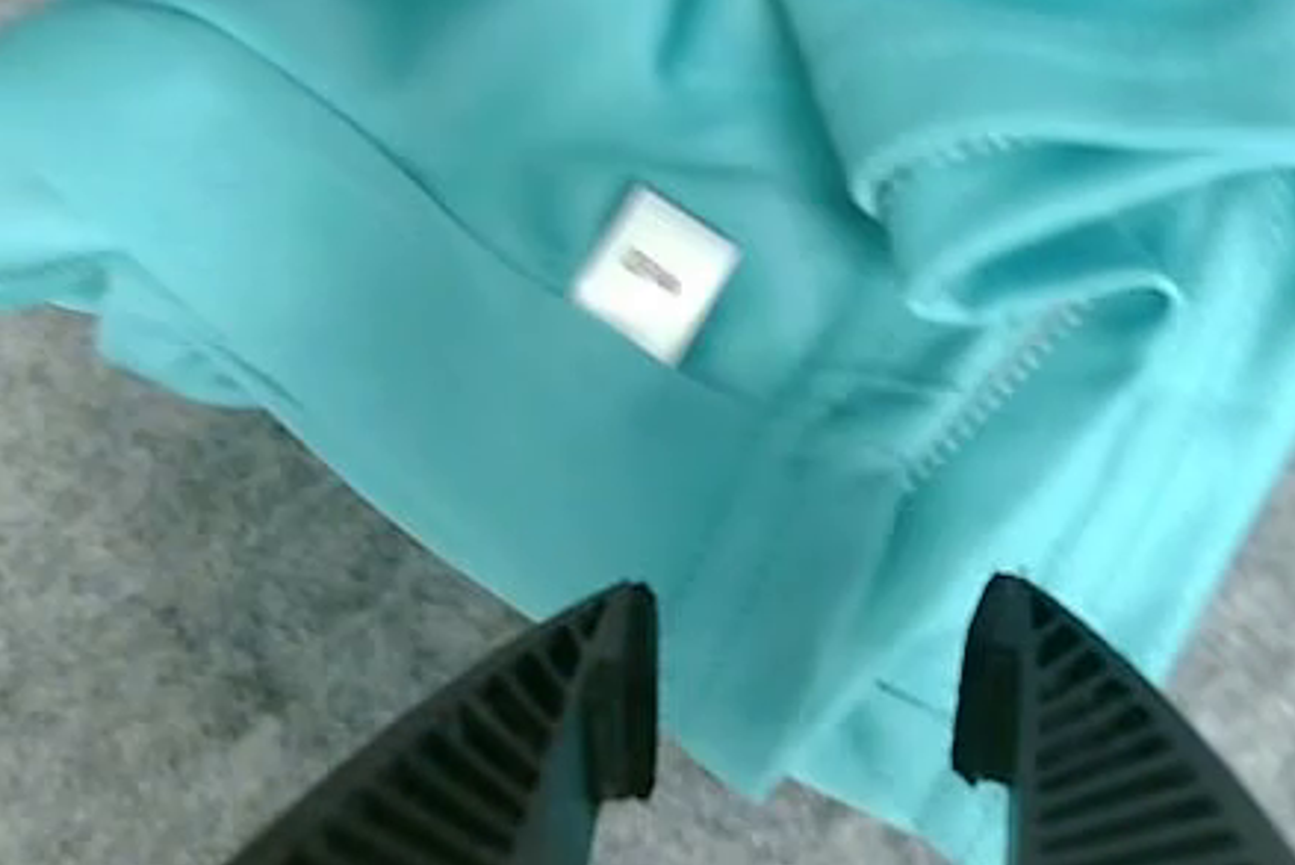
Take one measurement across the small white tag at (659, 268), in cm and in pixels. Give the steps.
Physical span ≈ 1.6 cm
Edge pixels: (619, 333), (691, 218)
Span in pixels = √((691 − 619)² + (333 − 218)²) = 136 px
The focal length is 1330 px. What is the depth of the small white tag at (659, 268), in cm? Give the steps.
Depth = focal length × physical span ÷ span in pixels = 1330 × 1.6 ÷ 136 = 15.6 cm
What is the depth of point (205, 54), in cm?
14.7
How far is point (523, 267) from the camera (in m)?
0.152
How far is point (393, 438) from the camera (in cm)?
15.4
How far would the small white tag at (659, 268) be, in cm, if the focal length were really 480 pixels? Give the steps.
Depth = focal length × physical span ÷ span in pixels = 480 × 1.6 ÷ 136 = 5.6 cm
